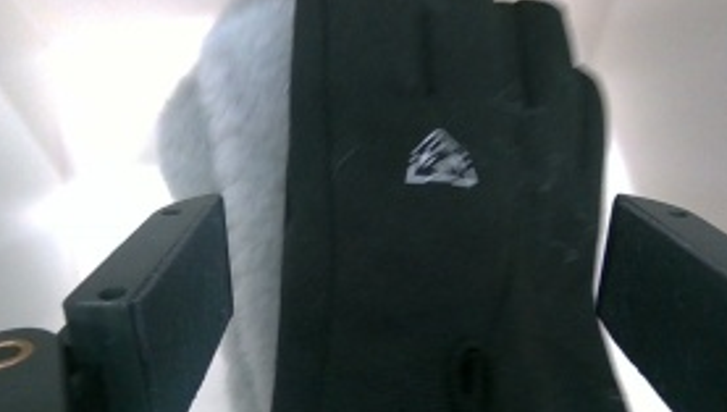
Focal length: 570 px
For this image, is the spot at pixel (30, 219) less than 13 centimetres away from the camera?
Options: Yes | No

No

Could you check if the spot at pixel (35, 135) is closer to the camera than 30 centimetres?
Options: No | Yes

Yes

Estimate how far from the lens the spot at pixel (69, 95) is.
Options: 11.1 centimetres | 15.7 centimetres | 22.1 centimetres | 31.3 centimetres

22.1 centimetres

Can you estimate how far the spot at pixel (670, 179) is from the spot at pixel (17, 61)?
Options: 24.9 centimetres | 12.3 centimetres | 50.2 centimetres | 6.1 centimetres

24.9 centimetres

